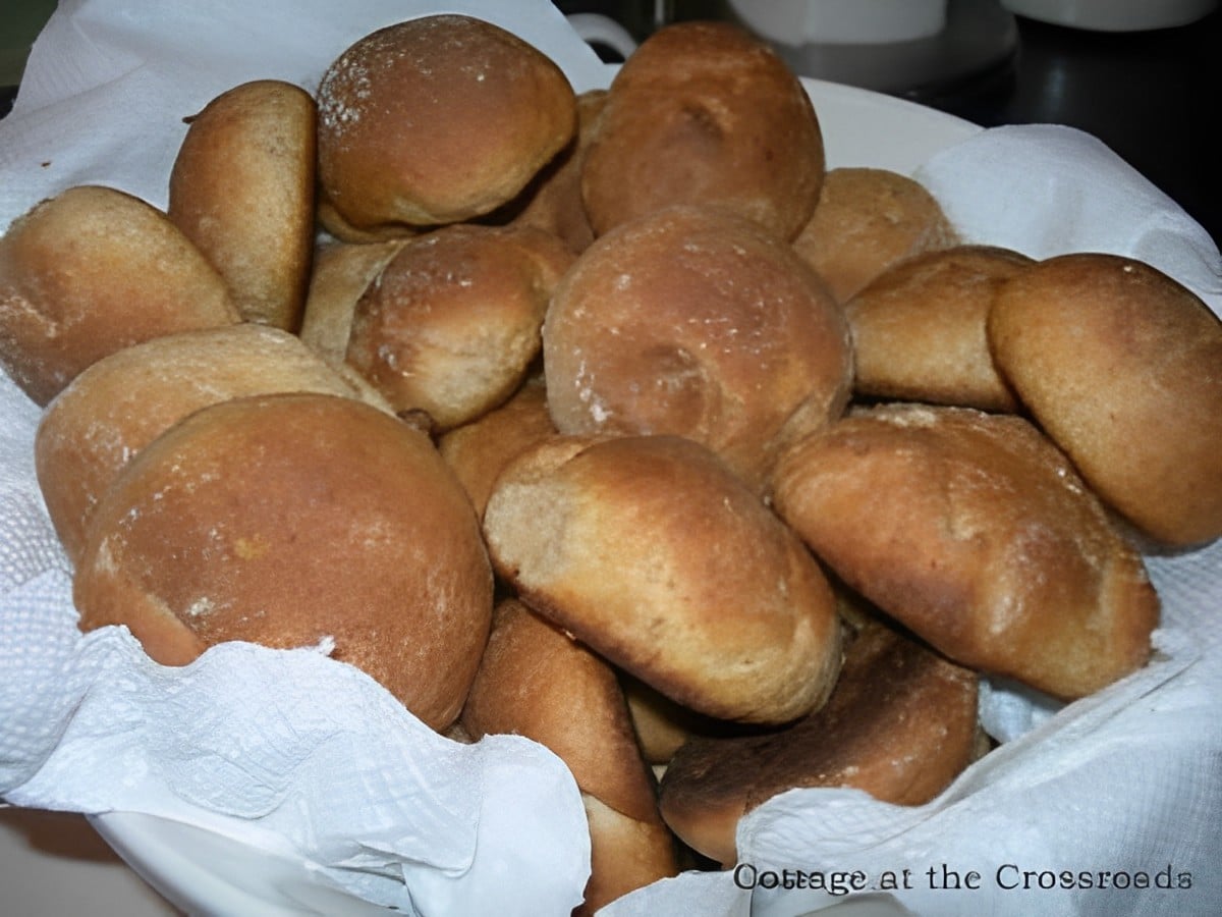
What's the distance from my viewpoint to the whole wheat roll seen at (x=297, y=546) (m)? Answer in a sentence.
Along the camera's viewing axis, the whole wheat roll seen at (x=297, y=546) is 0.304 meters out.
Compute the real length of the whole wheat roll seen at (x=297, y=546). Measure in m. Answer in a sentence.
The longest visible dimension of the whole wheat roll seen at (x=297, y=546) is 0.070 meters.
